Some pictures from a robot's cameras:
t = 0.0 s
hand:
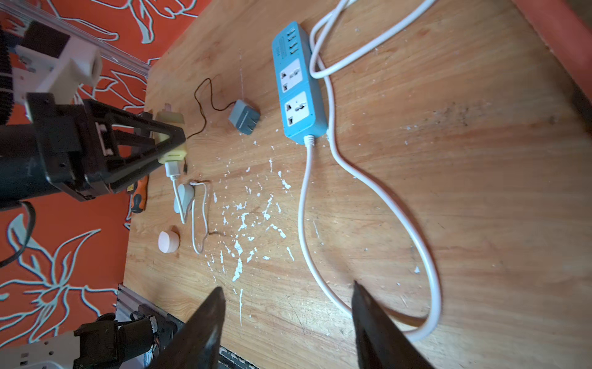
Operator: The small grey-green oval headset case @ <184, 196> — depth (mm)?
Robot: 438 mm.
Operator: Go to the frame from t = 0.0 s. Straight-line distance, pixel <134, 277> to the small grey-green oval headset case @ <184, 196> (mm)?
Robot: 360 mm.
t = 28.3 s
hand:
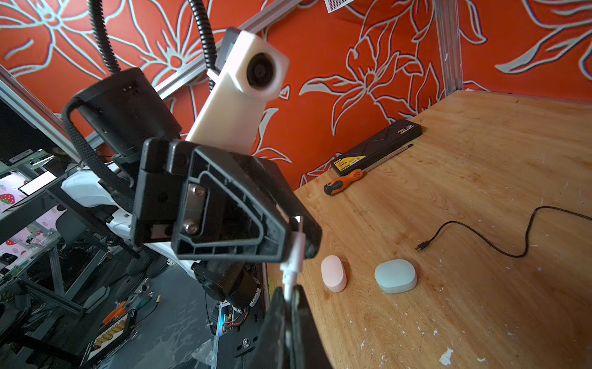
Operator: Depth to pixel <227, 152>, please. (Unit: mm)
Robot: 129 mm.
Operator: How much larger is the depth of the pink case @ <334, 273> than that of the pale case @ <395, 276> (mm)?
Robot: 52 mm.
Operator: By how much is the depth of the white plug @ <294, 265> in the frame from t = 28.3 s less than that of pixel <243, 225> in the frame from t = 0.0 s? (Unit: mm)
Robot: 254 mm.
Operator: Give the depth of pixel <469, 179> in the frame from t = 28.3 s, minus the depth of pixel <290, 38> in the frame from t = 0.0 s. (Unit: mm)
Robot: 107 mm.
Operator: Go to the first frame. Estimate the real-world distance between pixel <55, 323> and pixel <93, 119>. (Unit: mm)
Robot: 734 mm.
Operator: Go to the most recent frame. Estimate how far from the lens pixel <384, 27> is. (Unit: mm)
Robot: 577 mm.
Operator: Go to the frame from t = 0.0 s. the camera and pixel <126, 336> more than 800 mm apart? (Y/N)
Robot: N.
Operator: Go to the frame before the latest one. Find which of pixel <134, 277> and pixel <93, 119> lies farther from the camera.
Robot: Pixel <134, 277>.
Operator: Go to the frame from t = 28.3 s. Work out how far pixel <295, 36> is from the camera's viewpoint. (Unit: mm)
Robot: 547 mm.
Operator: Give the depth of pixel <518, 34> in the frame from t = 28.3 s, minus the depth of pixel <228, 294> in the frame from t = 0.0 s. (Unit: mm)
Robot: 132 mm.
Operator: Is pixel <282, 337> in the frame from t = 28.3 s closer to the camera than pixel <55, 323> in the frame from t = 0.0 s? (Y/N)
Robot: Y.
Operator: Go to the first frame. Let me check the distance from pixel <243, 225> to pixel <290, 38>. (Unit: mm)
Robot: 277 mm.
